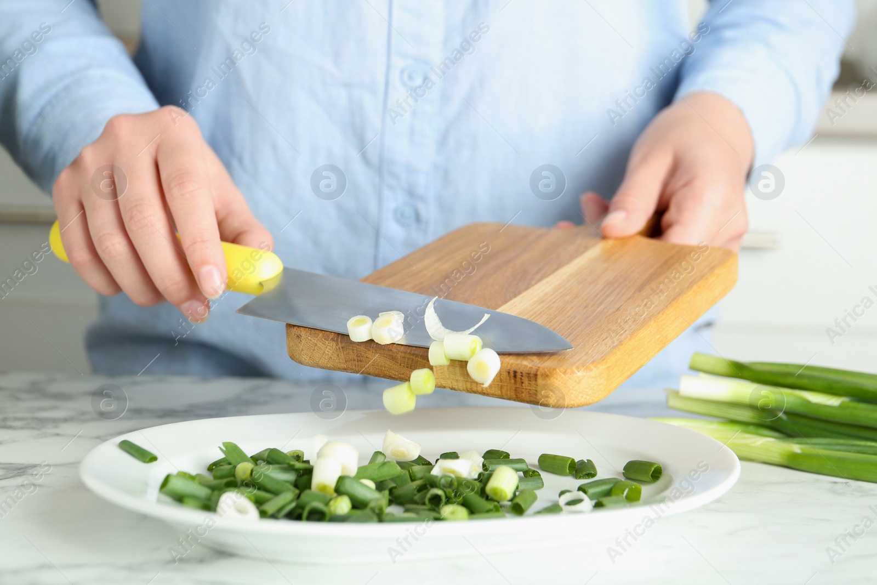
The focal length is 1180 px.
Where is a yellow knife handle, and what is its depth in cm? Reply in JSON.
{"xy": [235, 262], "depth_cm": 57.6}
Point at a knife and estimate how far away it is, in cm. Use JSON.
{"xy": [358, 298], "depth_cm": 55.8}
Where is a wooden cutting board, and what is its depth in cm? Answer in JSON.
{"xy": [546, 294], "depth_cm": 57.9}
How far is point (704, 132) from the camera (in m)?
0.696
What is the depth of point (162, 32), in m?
0.763
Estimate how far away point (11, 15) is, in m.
0.694
